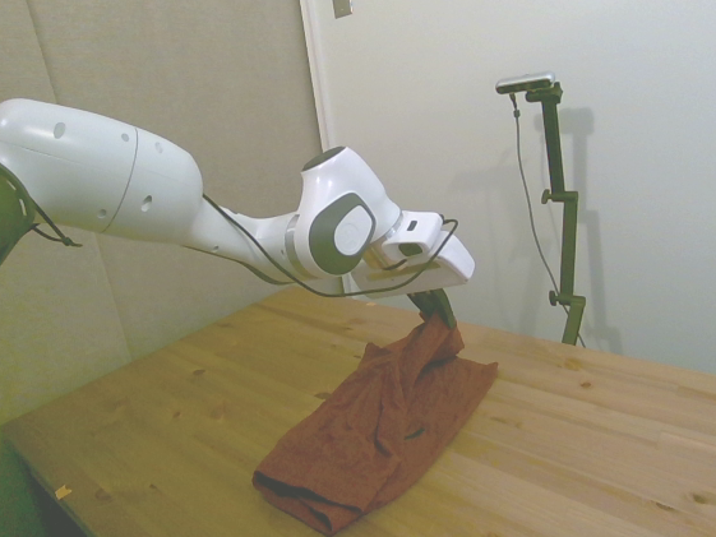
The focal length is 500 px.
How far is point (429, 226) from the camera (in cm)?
67.6
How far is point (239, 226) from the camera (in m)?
0.650
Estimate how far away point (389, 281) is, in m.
0.767
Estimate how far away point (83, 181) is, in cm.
42.1
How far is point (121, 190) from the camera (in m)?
0.440
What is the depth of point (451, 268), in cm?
69.2
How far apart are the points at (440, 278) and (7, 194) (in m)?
0.518
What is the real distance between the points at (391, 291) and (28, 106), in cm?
52.7
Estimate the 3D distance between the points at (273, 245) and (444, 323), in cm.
31.5
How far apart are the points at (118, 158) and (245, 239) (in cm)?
23.9
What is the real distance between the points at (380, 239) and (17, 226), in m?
0.418
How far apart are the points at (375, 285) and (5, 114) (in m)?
0.524
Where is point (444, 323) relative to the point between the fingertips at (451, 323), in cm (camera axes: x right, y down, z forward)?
-1.2, -0.2, -1.1
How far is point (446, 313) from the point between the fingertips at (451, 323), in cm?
3.7
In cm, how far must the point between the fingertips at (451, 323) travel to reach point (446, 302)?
4.6
